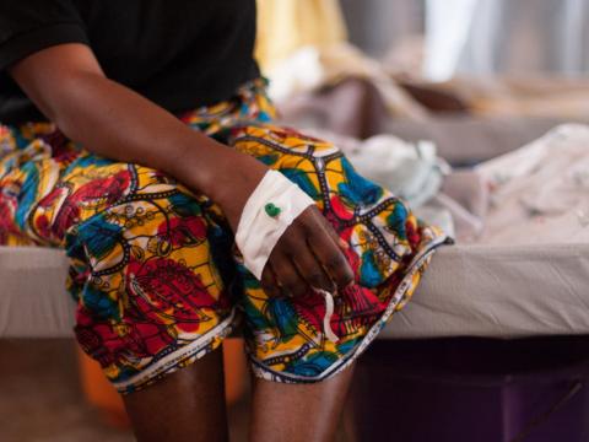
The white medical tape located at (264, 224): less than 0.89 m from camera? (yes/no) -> No
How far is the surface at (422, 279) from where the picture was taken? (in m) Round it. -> 1.31 m
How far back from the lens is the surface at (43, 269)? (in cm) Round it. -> 134 cm
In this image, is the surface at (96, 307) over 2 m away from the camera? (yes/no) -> No
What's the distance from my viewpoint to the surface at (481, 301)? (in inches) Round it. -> 52 in
